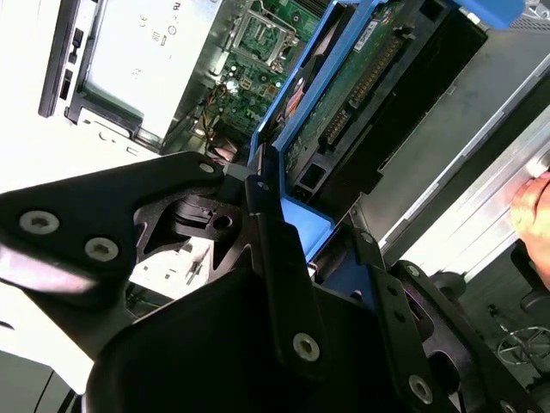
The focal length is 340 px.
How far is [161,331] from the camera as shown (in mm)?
63

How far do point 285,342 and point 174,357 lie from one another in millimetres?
21

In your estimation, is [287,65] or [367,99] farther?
[287,65]

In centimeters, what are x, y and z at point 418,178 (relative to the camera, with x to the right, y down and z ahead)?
(14.7, -2.7, 34.6)

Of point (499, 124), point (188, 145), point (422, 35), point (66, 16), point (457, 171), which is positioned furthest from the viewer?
point (188, 145)

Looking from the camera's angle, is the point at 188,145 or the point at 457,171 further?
the point at 188,145

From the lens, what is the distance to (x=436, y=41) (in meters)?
0.107

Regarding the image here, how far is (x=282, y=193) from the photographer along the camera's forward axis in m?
0.132

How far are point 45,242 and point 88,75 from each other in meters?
0.268

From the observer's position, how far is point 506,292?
159.6 cm

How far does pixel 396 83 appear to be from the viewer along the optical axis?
0.114 metres

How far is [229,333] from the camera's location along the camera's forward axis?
6.9cm

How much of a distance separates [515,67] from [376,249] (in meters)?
0.275

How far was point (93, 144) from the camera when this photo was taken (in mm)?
298

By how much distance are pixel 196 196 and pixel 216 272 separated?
2.5 cm

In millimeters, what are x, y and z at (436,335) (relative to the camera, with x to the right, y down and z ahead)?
(51, 41, 105)

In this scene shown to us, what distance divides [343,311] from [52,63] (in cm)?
29.7

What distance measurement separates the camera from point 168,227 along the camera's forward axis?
0.338ft

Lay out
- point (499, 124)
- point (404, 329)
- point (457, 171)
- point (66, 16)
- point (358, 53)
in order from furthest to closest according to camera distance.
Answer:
1. point (457, 171)
2. point (499, 124)
3. point (66, 16)
4. point (358, 53)
5. point (404, 329)

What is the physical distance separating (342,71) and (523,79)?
0.725ft

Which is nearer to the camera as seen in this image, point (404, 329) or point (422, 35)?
point (404, 329)

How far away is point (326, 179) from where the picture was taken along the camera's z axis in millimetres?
133

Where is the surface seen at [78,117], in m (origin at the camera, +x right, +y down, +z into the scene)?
(-0.166, -0.074, 0.287)
